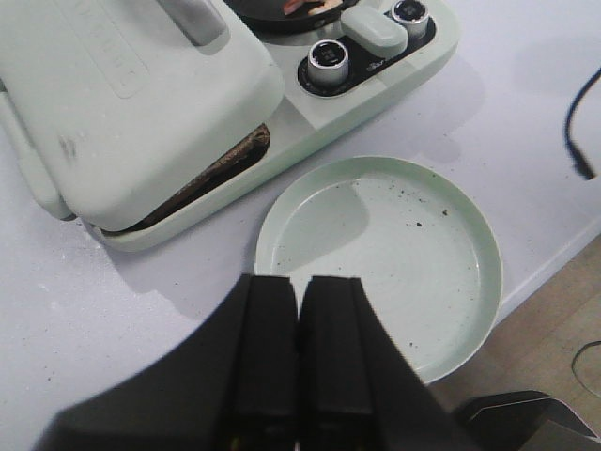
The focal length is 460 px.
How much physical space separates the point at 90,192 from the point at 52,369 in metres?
0.150

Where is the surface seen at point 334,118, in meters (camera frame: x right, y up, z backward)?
(0.027, 0.070, -0.368)

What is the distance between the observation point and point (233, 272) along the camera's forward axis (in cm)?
37.4

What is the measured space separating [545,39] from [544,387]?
80.0 centimetres

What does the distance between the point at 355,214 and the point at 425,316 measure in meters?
0.097

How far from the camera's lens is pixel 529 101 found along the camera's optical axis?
435 mm

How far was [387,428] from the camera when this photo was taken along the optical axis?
0.063m

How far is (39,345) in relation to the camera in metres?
0.354

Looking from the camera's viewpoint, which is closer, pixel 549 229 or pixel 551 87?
pixel 549 229

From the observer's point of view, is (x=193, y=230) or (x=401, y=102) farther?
(x=401, y=102)

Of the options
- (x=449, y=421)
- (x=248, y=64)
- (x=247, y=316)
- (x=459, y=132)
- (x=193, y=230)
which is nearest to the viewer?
(x=449, y=421)

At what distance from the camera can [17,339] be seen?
1.170ft

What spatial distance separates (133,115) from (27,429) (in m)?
0.233

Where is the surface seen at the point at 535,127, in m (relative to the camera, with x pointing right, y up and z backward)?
(0.212, 0.072, -0.422)

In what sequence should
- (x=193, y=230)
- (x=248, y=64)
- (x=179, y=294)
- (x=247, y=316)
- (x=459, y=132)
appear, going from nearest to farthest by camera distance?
(x=247, y=316), (x=248, y=64), (x=179, y=294), (x=193, y=230), (x=459, y=132)

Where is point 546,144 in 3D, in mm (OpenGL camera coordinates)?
(217, 55, -414)

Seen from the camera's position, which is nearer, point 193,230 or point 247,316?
point 247,316

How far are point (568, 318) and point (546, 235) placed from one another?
81.0 cm

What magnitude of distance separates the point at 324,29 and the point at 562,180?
0.792 feet

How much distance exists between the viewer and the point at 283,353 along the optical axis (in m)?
0.080

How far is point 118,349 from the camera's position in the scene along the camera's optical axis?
35.0 cm

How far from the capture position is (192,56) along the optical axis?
0.302 meters

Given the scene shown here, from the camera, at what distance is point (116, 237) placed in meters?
0.323
